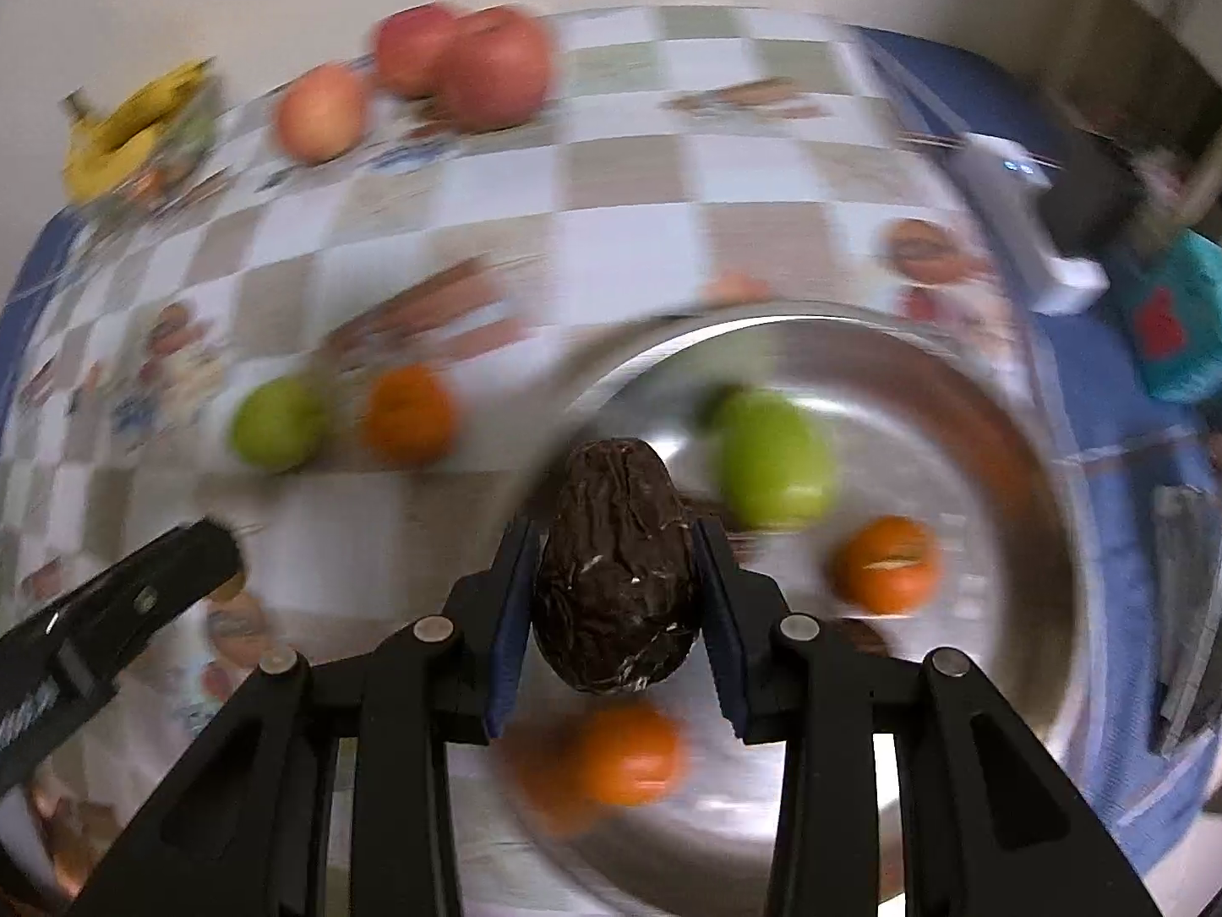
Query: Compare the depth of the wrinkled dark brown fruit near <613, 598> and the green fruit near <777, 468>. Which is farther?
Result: The green fruit.
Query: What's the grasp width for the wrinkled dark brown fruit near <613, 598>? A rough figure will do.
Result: Approximately 3cm.
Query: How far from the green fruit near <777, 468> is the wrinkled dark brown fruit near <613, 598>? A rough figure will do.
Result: Approximately 8cm.
